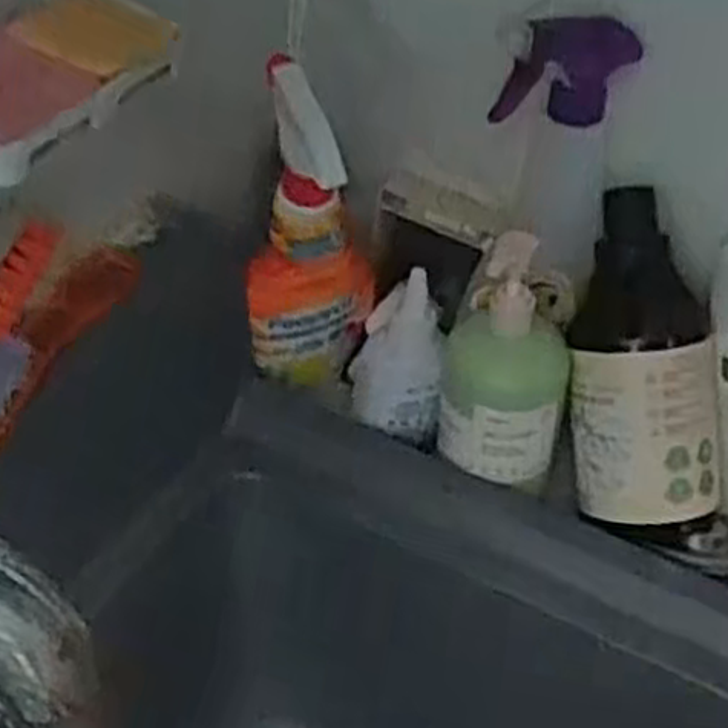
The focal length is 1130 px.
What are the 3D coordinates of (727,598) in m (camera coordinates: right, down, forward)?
(0.208, 0.135, 0.656)

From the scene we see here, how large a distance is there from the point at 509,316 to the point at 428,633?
0.653 ft

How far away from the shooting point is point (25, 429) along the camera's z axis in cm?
63.0

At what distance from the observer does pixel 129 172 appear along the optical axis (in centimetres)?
69.2

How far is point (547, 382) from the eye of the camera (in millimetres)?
675

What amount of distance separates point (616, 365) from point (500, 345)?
0.07m

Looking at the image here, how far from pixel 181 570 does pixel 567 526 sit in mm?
238

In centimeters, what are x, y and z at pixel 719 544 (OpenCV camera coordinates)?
(21.6, 11.0, 69.6)

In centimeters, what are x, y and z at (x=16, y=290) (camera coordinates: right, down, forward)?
(-17.1, -3.6, 55.4)

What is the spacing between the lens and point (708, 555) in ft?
2.25

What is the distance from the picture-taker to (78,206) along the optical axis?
2.260 feet

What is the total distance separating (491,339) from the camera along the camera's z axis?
67.2cm

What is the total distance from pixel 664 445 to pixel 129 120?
14.60 inches

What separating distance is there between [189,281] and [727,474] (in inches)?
14.09

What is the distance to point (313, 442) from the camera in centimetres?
73.8

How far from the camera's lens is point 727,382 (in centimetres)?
69.6

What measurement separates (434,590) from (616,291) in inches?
8.22

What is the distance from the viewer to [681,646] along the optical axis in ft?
2.12
